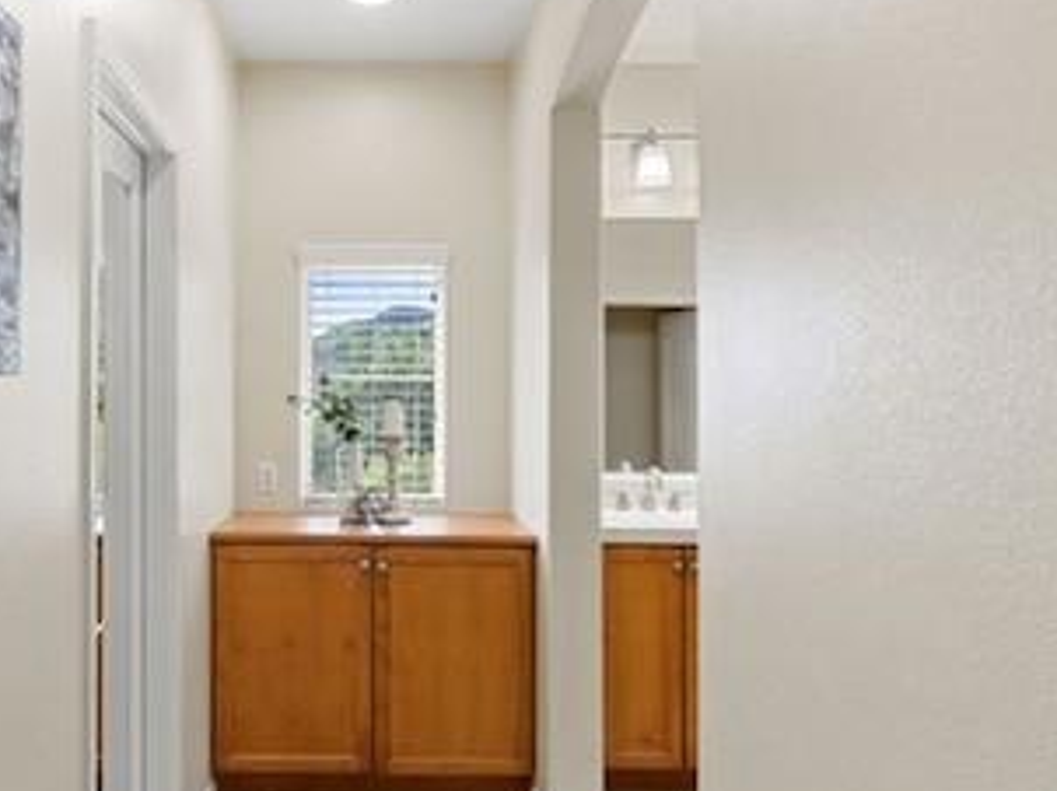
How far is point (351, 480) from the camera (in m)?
3.932
